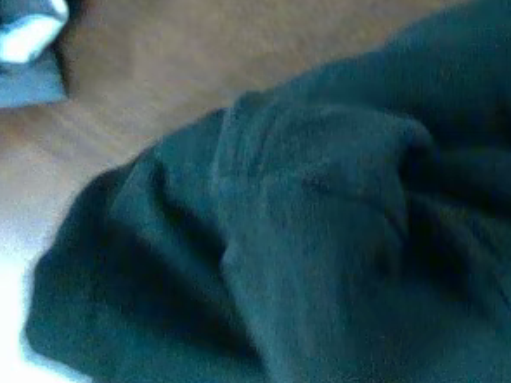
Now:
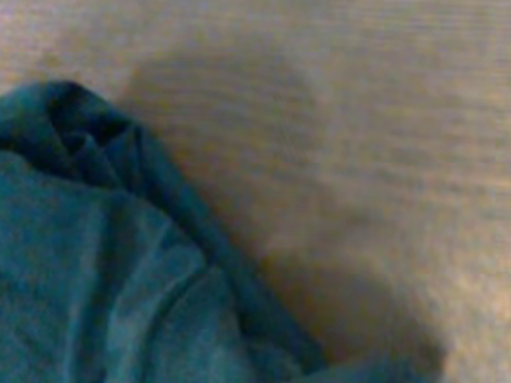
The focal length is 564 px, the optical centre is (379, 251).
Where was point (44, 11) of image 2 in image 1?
out of view
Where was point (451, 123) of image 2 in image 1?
out of view
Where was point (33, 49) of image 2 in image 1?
out of view
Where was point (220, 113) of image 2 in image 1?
out of view
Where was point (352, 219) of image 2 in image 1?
out of view
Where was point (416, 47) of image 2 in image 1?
out of view
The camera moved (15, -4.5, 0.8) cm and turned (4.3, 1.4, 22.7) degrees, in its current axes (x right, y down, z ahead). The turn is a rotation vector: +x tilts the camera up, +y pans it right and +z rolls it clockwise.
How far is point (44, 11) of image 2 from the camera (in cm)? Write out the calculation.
Same point in image 1: out of view, so can't triangulate
Depth by eye: about 27.0 cm
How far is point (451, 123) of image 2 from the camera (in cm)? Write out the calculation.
Same point in image 1: out of view, so can't triangulate
Depth by eye: about 19.6 cm
